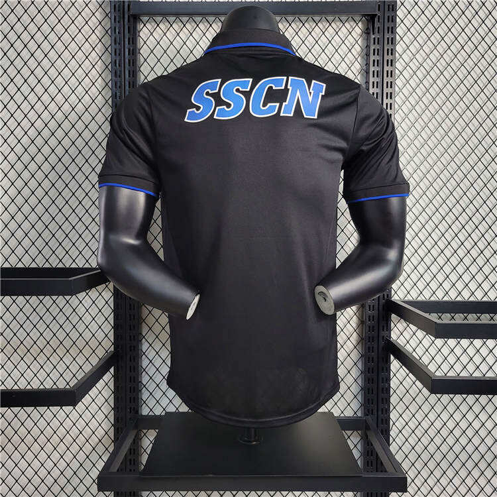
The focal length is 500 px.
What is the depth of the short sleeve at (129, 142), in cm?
100.0
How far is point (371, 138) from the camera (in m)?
0.922
